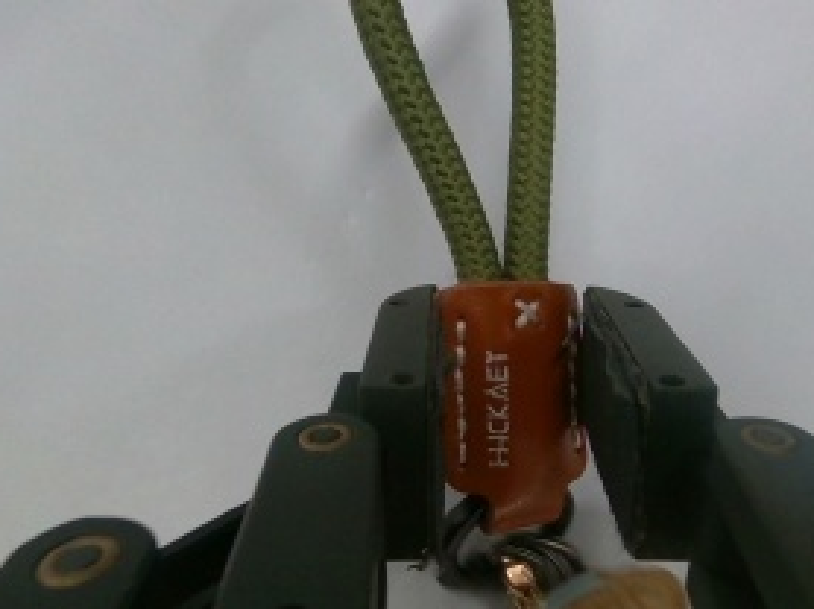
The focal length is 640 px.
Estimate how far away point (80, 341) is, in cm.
12.1
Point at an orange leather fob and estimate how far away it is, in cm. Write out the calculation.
Position in the image: (510, 431)
Endpoints: (505, 281), (518, 527)
Apparent span = √((518 − 505)² + (527 − 281)²) = 246 px
Real span ≈ 3.7 cm
Depth = focal length × real span ÷ apparent span = 640 × 3.7 ÷ 246 = 9.6 cm
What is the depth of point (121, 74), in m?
0.12
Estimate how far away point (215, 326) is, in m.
0.12
